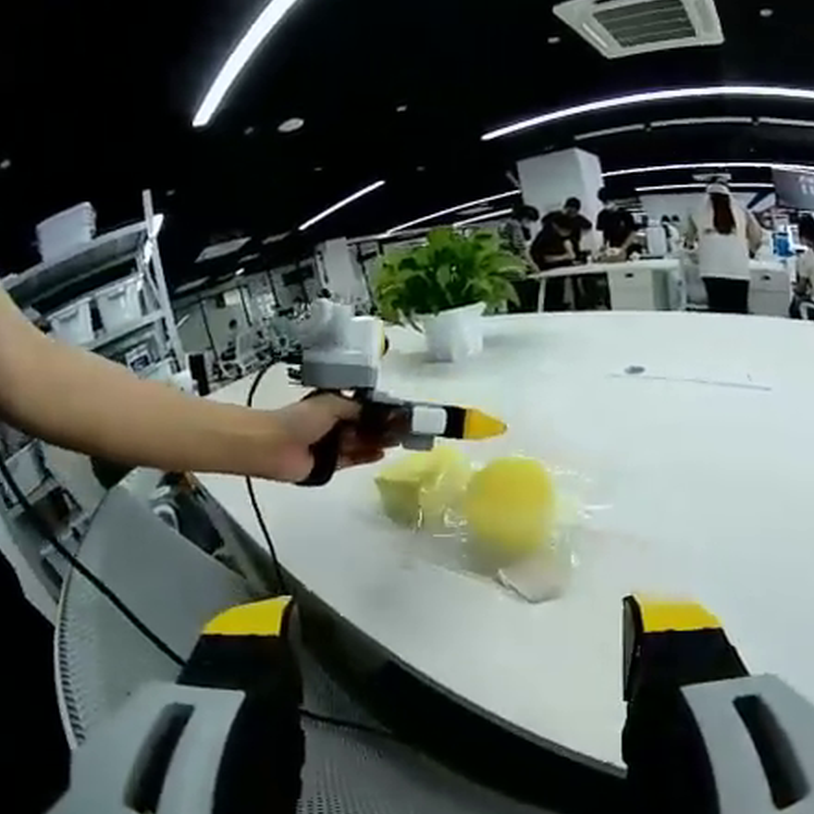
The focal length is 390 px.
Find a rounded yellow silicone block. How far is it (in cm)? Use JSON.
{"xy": [509, 507], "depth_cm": 30.6}
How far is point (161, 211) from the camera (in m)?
2.87
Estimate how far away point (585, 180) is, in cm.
468.4
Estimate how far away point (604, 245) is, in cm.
376.6
